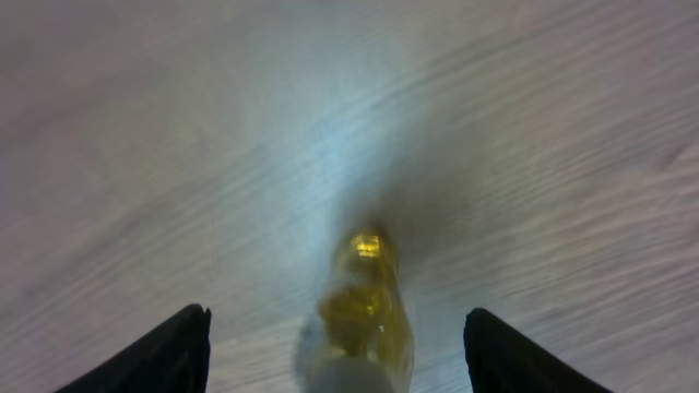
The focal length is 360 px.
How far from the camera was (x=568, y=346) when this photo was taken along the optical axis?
0.796ft

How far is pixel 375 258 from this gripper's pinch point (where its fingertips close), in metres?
0.150

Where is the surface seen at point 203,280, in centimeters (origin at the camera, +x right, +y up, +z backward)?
(-10.5, -6.3, -26.1)

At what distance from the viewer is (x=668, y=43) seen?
223mm

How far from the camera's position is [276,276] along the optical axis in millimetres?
256

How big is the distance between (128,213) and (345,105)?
0.589 ft

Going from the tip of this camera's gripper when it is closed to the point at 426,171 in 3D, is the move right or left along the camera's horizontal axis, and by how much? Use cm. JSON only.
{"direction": "right", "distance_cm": 5.5}

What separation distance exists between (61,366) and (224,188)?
0.648ft

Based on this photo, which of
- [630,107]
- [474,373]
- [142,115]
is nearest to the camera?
[474,373]

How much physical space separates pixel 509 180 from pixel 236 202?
0.190 m

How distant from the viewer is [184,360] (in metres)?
0.079

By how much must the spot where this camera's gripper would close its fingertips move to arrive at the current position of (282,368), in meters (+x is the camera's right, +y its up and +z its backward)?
(-0.047, -0.094, -0.167)

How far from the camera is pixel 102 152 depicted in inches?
10.20

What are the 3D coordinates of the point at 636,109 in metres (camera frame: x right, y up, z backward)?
(0.188, 0.055, -0.227)

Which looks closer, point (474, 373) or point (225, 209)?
point (474, 373)

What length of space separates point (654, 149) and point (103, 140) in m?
0.381

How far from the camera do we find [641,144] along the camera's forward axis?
0.229m

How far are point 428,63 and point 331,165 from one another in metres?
0.094

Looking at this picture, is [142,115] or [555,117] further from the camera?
[142,115]

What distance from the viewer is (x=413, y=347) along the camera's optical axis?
0.251 m

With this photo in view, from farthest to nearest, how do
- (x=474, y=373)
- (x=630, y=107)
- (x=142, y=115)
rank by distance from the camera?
(x=142, y=115), (x=630, y=107), (x=474, y=373)

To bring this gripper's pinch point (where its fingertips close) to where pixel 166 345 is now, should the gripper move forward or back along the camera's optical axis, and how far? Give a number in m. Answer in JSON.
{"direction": "back", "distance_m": 0.023}

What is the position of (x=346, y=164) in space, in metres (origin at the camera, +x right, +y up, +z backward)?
(0.000, 0.021, -0.246)

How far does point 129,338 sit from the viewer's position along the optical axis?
27.0 centimetres

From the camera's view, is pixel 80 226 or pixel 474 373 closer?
pixel 474 373

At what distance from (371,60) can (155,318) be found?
0.811 ft

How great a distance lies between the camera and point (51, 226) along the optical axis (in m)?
0.267
